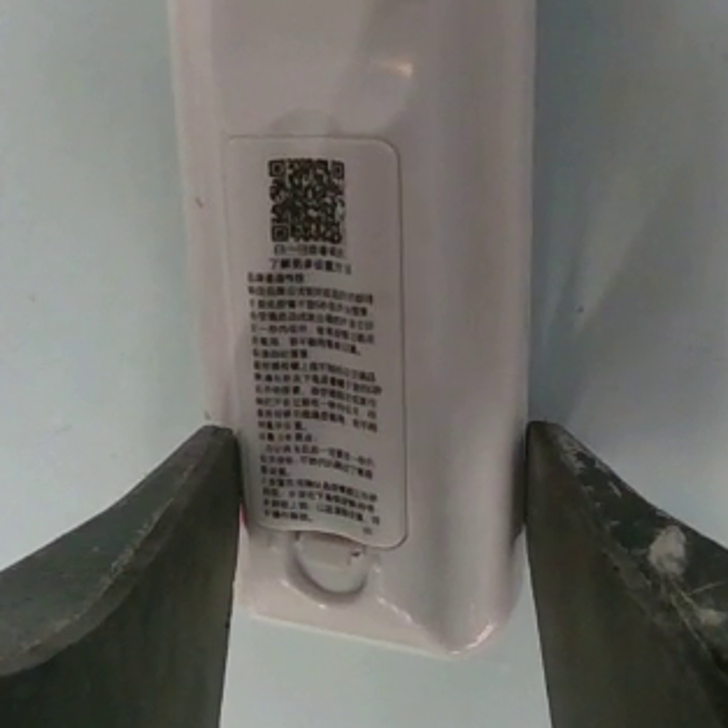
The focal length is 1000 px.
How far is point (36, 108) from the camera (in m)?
0.16
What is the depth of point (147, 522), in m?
0.10
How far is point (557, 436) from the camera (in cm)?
13.5
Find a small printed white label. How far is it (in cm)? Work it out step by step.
Position in the image: (308, 184)
Endpoints: (310, 139), (319, 529)
Apparent size = sqrt((319 - 310)^2 + (529 - 139)^2) = 390 px
True size: about 5.3 cm
Depth = focal length * true size / apparent size = 1000 * 5.3 / 390 = 13.6 cm
